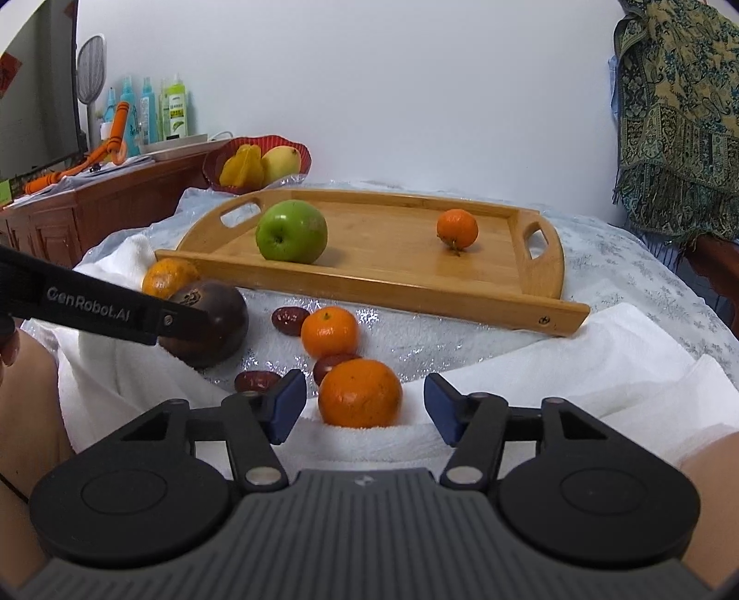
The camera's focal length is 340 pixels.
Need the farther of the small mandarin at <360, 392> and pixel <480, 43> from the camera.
Pixel <480, 43>
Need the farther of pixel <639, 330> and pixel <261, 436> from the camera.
Pixel <639, 330>
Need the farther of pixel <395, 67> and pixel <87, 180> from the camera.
Pixel <395, 67>
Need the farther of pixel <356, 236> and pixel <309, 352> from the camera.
Pixel <356, 236>
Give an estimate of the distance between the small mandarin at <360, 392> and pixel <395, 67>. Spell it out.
Seventy-eight centimetres
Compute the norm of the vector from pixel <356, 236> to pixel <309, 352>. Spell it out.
Eighteen centimetres
